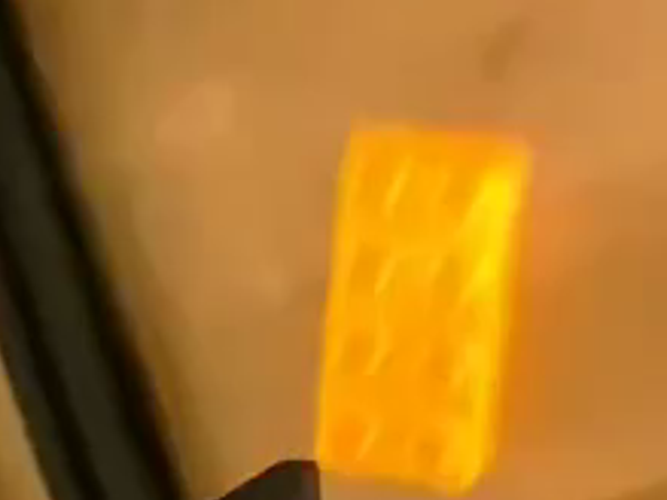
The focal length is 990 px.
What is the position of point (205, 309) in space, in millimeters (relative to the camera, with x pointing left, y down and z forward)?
(27, 13, 221)

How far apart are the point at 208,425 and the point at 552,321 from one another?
3.10 inches

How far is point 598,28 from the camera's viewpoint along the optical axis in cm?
20.1

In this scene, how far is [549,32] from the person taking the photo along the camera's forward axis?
20.4 centimetres

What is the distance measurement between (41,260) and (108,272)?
0.049 ft

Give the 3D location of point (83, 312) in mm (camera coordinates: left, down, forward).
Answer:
(52, 14, 216)

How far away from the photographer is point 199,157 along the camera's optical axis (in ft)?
0.731

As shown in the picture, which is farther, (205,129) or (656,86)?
(205,129)

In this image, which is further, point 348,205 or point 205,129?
point 205,129

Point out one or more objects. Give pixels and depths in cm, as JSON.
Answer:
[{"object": "block", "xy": [421, 306], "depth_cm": 19.0}]

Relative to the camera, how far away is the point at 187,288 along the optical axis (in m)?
0.222

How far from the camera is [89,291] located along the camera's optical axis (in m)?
0.221

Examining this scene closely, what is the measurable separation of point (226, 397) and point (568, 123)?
9.4 cm

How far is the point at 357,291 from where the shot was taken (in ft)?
0.636

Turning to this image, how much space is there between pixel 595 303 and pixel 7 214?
12.5cm

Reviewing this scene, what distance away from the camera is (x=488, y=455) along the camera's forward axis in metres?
0.196

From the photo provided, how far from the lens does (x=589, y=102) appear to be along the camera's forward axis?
0.201 metres
